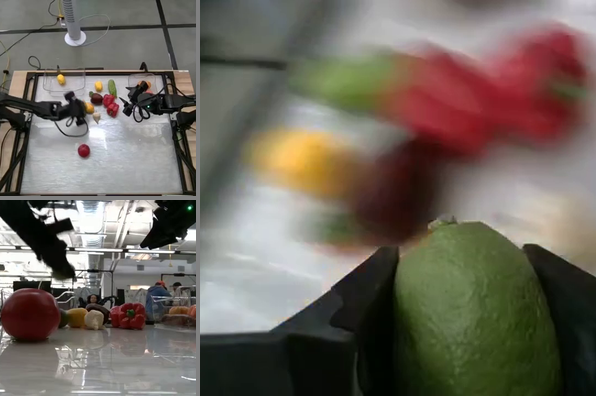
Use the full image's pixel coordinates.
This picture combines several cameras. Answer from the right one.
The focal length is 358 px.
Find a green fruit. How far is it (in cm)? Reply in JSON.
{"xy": [476, 308], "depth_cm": 7.4}
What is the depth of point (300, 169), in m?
0.285
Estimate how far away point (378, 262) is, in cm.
9.3
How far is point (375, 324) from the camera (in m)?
0.072
